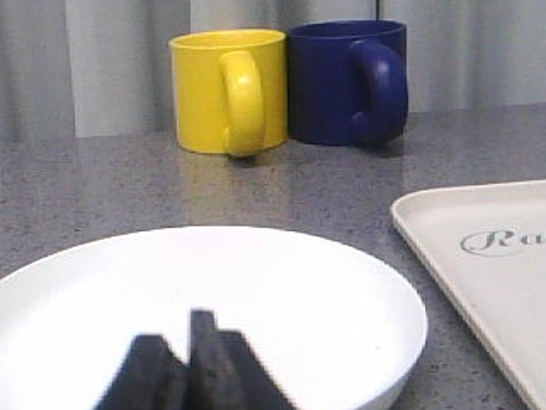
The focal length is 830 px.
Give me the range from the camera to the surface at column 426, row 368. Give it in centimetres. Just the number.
32.4
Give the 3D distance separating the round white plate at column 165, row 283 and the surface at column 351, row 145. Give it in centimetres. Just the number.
26.2
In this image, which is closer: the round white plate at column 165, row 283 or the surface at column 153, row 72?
round white plate at column 165, row 283
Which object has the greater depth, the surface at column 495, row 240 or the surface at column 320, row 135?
surface at column 320, row 135
